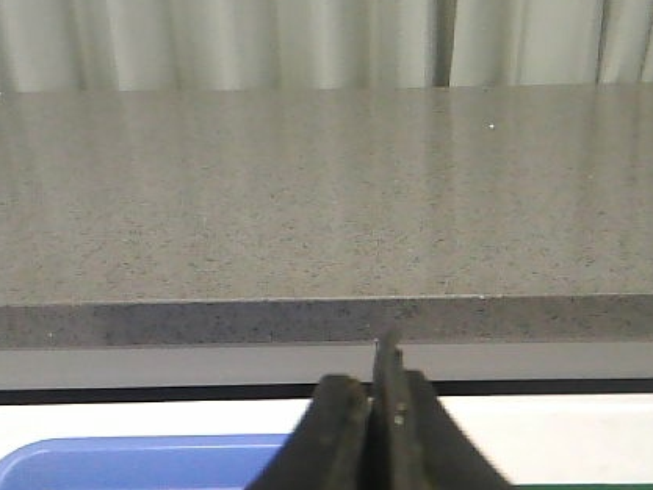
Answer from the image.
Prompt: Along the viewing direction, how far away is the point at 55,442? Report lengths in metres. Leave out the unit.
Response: 0.549

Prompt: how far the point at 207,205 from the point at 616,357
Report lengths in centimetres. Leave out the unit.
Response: 40.8

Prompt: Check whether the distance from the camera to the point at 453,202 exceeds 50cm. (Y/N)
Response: Y

